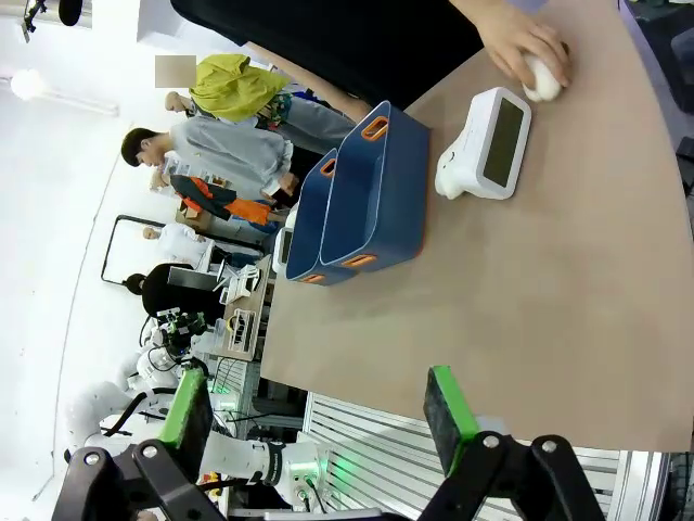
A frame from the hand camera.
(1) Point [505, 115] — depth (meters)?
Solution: ~0.436 meters
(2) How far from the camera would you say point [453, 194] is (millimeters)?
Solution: ~519 millimeters
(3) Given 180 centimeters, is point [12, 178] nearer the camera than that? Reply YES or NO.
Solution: NO
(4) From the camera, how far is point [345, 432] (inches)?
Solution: ~38.0 inches
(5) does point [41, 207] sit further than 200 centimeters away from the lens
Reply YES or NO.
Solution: YES
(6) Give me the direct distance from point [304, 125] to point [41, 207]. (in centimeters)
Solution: ~398.5 centimeters
